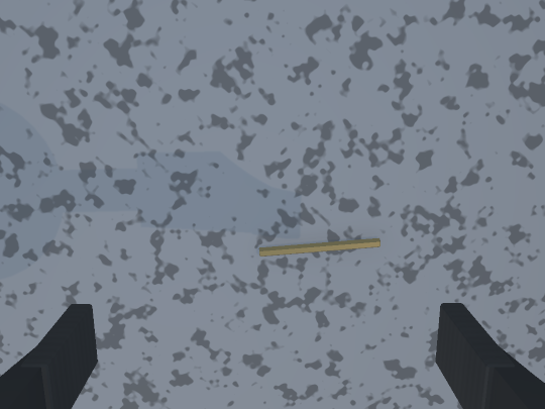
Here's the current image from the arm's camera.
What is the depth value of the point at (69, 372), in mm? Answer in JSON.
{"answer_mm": 134}
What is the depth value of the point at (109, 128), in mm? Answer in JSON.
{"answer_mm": 233}
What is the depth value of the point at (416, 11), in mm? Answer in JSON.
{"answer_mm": 228}
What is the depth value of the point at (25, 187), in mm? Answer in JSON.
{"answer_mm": 237}
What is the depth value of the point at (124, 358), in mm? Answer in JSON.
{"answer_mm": 265}
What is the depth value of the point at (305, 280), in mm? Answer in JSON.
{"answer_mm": 260}
